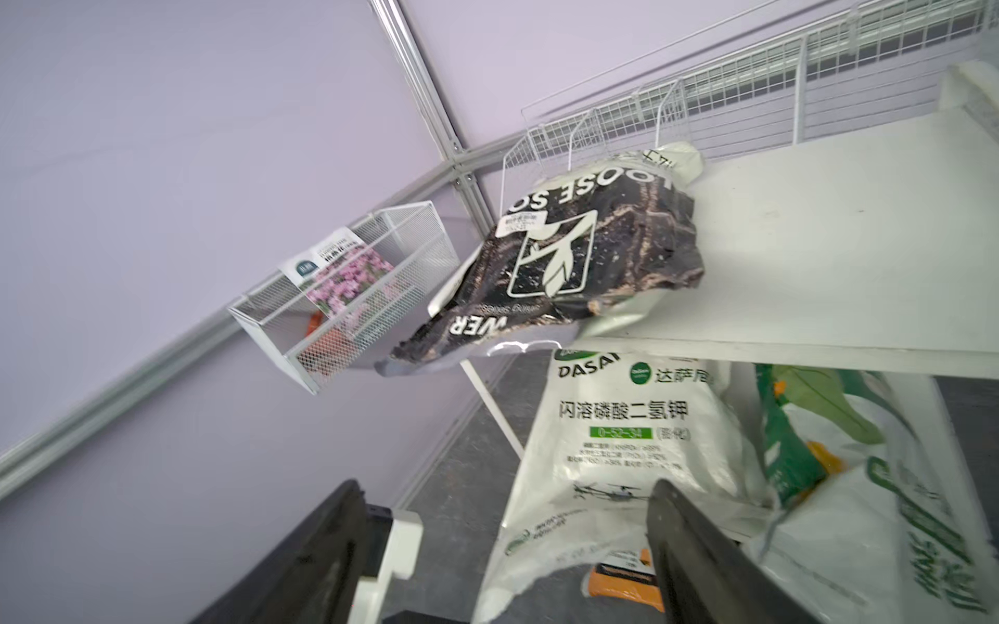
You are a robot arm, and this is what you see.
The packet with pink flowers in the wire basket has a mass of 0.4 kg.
What direction, left or right, puts the gripper in line with the white fertilizer bag seen at (621,431)? Reply in plain English.
Measured against the claw, the white fertilizer bag seen at (621,431) lies right.

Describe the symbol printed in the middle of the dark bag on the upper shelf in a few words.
White plant leaves in a frame

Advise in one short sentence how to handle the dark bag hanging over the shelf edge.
Grip it firmly and support it from below so it doesn't slip off the shelf or tear.

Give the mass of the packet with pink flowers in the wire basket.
0.4 kg

Along the approach direction, how far is the white fertilizer bag seen at (621,431) past the fingertips? No need to be exact. Reply in plain English.
In the pointing direction, the distance still to close between the jaws and the white fertilizer bag seen at (621,431) is 15 cm.

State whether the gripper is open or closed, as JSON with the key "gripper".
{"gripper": "open"}

